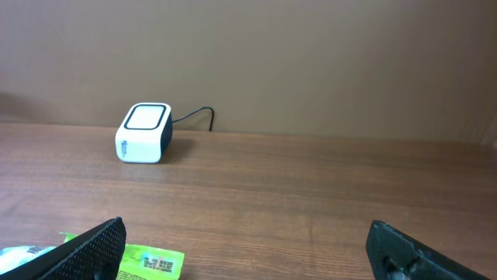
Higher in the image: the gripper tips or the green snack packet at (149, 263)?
the gripper tips

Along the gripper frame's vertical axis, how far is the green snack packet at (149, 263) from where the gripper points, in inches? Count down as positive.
6.3

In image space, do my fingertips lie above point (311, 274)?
yes

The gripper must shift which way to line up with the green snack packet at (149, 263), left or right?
left

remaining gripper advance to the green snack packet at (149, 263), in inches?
4.5

